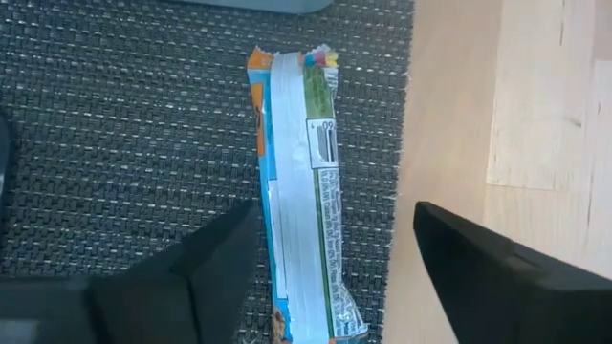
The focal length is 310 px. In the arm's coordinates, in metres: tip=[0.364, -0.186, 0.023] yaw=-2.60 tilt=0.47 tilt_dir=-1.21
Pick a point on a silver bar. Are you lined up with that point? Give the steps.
Silver bar: at (299, 192)
Spot straight below the gripper: (333, 222)
Error right in the picture ≈ -0.013 m
Error up in the picture ≈ 0.011 m
Picture right, in the arm's axes = (cos(yaw), sin(yaw)) = (cos(-2.60), sin(-2.60)) = (-0.857, -0.516)
Picture up, in the arm's axes = (-sin(yaw), cos(yaw)) = (0.516, -0.857)
Move = error right · picture right + error up · picture up = -0.013 · (-0.857, -0.516) + 0.011 · (0.516, -0.857) = (0.017, -0.003) m
New position = tip + move = (0.364, -0.186) + (0.017, -0.003) = (0.381, -0.189) m
Distance to move = √(0.017² + (-0.003)²) = 0.017 m
Lined up (within 0.02 m)? 0.017 < 0.02, so yes
